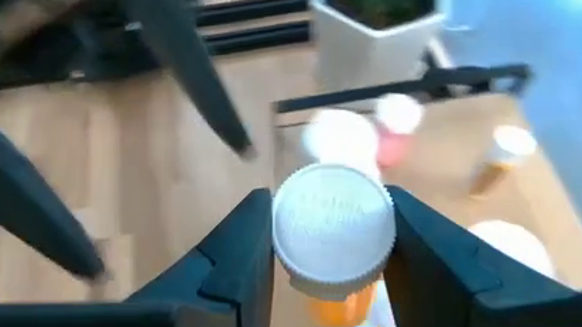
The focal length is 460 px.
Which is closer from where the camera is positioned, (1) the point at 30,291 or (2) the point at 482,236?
(2) the point at 482,236

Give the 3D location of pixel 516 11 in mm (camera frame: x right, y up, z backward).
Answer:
(891, 601, -1771)

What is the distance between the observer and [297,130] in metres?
0.361

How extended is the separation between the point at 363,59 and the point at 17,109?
16.51 inches

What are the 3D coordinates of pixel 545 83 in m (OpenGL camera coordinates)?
(0.904, 0.284, -1.610)

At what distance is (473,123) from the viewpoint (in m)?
0.368

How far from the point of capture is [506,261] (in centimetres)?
7.1

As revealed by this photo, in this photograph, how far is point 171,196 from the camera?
0.496 meters

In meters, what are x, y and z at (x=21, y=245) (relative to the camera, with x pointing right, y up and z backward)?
(-0.275, -0.084, -0.467)

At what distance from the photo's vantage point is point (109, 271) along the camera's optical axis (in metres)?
0.457

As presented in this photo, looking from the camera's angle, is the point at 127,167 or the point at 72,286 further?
the point at 127,167

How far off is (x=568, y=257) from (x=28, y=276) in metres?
0.470

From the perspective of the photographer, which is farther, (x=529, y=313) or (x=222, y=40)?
(x=222, y=40)

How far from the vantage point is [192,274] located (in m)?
0.066

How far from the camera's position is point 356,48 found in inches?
17.49

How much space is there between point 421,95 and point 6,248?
0.434 m

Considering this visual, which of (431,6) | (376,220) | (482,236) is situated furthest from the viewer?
(431,6)

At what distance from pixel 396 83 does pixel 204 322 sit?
1.033 ft

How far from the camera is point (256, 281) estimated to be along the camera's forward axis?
7.2 centimetres

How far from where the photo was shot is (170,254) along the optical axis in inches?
18.37

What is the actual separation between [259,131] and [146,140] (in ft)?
0.432

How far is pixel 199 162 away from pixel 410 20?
0.272 meters

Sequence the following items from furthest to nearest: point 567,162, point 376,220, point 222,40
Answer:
point 567,162, point 222,40, point 376,220
